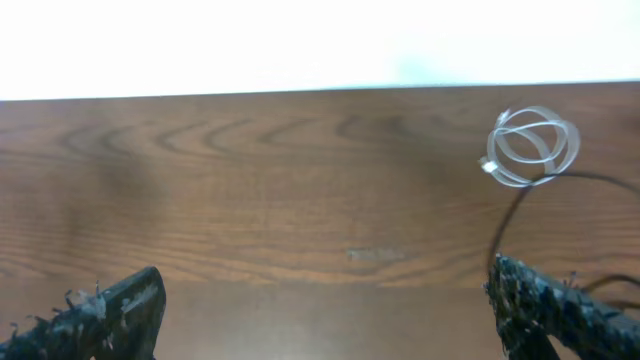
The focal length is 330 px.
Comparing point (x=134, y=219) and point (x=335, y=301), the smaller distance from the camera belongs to point (x=335, y=301).
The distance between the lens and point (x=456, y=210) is 496mm.
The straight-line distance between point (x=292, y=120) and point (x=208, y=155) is 162mm.
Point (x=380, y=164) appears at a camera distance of 539mm.
